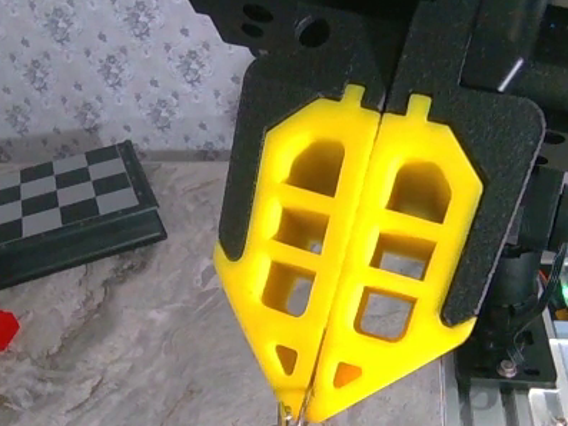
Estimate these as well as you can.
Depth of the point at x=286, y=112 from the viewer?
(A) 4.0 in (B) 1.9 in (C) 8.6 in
A
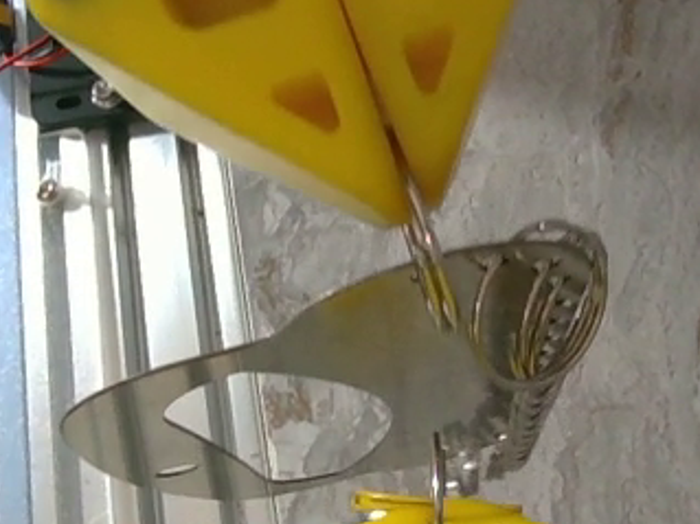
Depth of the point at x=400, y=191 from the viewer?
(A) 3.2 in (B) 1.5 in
A
